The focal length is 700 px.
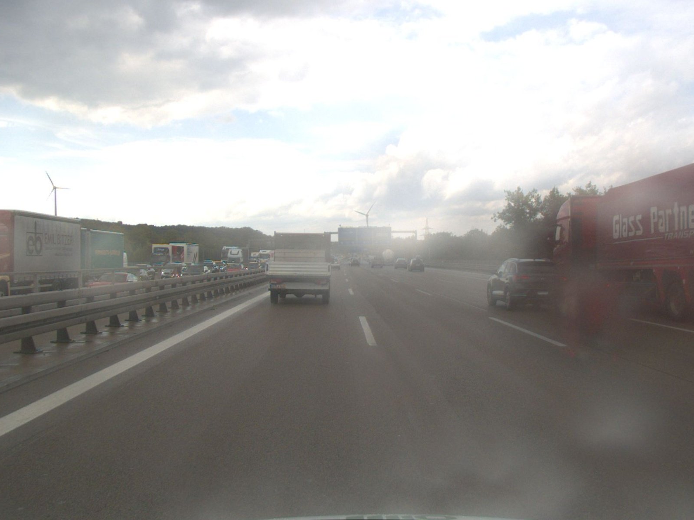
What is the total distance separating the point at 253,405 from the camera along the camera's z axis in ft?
23.8

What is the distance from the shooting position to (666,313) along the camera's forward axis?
19.0 m

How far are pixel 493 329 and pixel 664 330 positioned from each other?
143 inches

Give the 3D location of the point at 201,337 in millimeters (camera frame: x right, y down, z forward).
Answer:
(-2702, 1373, 13064)

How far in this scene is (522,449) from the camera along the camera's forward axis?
566cm

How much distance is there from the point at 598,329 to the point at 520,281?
191 inches

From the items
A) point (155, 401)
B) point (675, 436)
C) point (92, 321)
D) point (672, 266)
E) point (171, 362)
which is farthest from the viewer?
point (672, 266)

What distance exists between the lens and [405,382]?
332 inches

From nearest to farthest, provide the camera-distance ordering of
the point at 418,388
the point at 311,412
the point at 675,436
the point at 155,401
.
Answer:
1. the point at 675,436
2. the point at 311,412
3. the point at 155,401
4. the point at 418,388

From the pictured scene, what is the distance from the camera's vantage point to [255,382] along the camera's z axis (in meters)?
8.47

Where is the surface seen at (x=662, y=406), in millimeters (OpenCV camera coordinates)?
(3290, 1458, 7227)

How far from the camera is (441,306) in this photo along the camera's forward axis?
2187 cm

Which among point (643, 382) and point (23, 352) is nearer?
point (643, 382)

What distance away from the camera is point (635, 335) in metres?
13.8

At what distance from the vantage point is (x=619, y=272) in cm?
2194

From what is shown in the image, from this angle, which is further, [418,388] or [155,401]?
[418,388]

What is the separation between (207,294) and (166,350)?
1409 centimetres

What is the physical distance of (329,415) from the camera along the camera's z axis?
6800 millimetres

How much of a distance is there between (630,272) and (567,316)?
14.7 ft

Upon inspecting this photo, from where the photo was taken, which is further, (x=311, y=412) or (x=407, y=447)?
(x=311, y=412)

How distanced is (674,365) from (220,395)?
6465mm

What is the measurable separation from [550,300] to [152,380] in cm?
1357

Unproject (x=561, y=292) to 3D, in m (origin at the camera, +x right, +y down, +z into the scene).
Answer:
(5.99, 0.87, 19.42)
